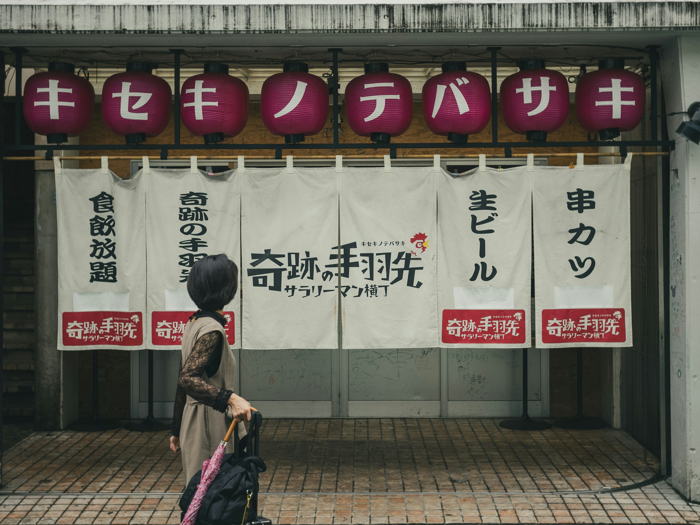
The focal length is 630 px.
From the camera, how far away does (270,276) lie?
22.2 ft

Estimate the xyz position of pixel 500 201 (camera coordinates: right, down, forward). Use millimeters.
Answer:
(1594, -650, 6756)

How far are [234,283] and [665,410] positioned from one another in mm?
4920

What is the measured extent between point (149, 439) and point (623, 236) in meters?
6.29

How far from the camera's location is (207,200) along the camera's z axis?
6.75m

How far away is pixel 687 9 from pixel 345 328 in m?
4.55

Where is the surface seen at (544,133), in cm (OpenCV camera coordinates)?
(202, -134, 662)

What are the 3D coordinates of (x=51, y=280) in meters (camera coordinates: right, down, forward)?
(-4.04, 0.24, 8.48)

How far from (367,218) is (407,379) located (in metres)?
3.28

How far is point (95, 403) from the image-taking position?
8.74 meters

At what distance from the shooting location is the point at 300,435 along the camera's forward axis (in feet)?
27.5

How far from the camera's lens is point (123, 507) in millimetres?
6040

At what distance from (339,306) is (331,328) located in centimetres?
29

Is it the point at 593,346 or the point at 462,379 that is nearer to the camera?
the point at 593,346

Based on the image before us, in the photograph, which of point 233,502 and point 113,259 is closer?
point 233,502

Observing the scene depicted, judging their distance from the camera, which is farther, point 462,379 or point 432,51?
point 462,379

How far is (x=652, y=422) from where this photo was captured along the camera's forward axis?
7.57 meters

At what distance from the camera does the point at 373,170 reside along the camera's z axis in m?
6.75

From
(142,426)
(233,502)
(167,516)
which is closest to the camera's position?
(233,502)

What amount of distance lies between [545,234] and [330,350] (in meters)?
3.71

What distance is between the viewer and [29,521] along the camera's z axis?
5731mm

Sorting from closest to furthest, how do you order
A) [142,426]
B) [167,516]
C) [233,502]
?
1. [233,502]
2. [167,516]
3. [142,426]

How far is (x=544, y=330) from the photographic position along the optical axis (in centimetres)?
675
